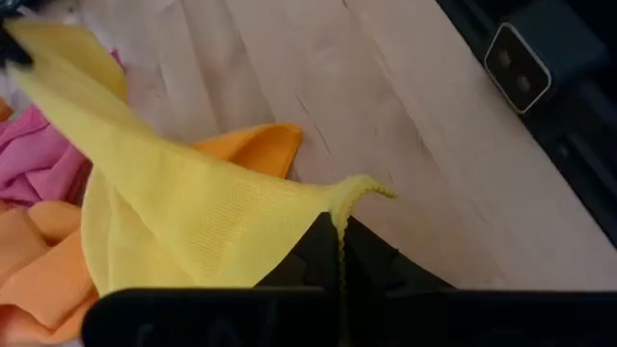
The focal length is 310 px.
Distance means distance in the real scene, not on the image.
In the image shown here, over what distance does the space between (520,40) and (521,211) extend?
0.102 meters

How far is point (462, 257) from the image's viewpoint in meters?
0.200

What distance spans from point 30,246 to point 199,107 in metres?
0.185

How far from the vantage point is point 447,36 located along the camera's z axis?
232 millimetres

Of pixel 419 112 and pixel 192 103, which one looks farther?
pixel 192 103

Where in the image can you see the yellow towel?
[349,189]

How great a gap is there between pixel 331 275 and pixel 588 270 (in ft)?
0.644

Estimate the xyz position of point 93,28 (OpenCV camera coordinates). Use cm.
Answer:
(-26.5, -18.1, 37.8)

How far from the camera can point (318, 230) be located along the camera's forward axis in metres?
0.088

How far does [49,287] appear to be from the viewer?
249mm

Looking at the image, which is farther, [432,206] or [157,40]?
[157,40]

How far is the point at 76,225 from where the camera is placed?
28.2 cm

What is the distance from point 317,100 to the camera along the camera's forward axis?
10.12 inches

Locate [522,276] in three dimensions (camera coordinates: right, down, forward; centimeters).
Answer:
(12.9, 6.1, 18.8)

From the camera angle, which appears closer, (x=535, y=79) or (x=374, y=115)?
(x=535, y=79)

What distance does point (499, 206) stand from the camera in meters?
0.199

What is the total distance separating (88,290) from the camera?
0.837ft

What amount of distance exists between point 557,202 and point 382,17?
18.4cm
